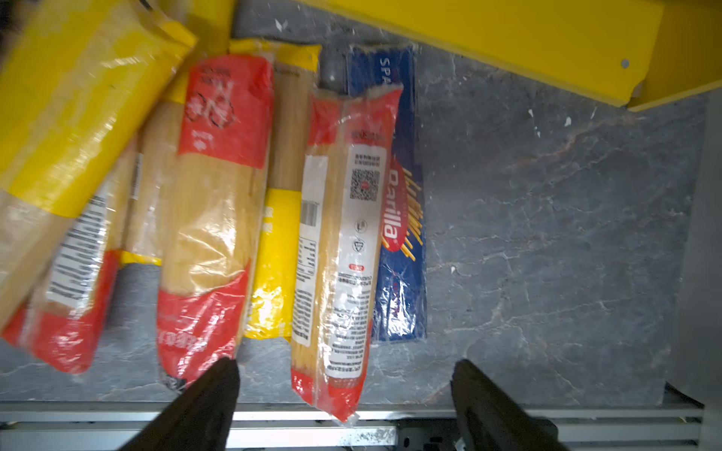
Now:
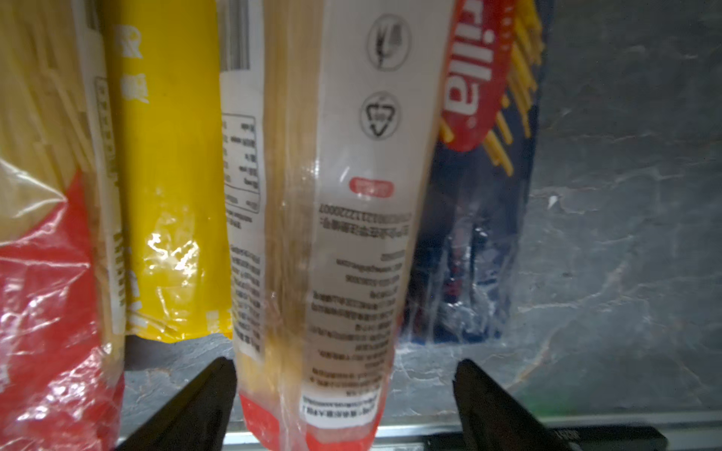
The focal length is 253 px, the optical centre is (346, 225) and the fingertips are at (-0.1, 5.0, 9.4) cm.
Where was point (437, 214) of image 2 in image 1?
[385, 277]
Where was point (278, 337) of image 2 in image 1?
[318, 329]
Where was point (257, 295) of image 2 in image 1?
[309, 311]
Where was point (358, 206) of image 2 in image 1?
[352, 274]
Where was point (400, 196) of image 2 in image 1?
[366, 270]
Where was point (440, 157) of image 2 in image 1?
[384, 254]
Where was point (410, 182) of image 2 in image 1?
[370, 265]
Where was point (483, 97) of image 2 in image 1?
[398, 232]
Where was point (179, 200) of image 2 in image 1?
[276, 270]
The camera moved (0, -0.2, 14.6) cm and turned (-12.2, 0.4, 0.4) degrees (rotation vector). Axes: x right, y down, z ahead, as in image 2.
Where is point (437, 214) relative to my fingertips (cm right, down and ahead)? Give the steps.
Match in image 1: (385, 277)
Lens distortion: small
Corrected for the turn = (385, 277) rotated by (12.2, -0.4, -0.4) degrees = (383, 222)
Disparity in x = 383 − 437 = -54 px
Pixels from centre = 383 − 346 = 37 px
Depth = (focal length × move right − pixels from centre × move ahead) ÷ disparity = (253 × 0 − 37 × 14.6) ÷ (-54) = (0 − 540.2) ÷ (-54) = -540.2 ÷ (-54) = 10.0 cm
Right of the camera = (x − centre x) × depth ÷ focal length = (437 − 346) × 10.0 ÷ 253 = 3.6 cm
Down from the camera = (y − centre y) × depth ÷ focal length = (214 − 225) × 10.0 ÷ 253 = -0.4 cm
From the fingertips = (right, down, depth) − fingertips = (3.6, -0.4, 10.0) − (-0.1, 5.0, 9.4) = (3.7, -5.4, 0.6) cm
Between the fingers? no
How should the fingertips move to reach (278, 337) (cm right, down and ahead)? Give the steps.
Match in image 1: (318, 329)
Lens distortion: small, but non-square pixels can throw off triangulation
Estimated depth ≈ 9.9 cm
Right of the camera ≈ -2.6 cm
Down from the camera ≈ 4.1 cm
From the fingertips = (right, down, depth) − fingertips = (-2.6, 4.1, 9.9) − (-0.1, 5.0, 9.4) = (-2.5, -0.9, 0.5) cm
Between the fingers? maybe
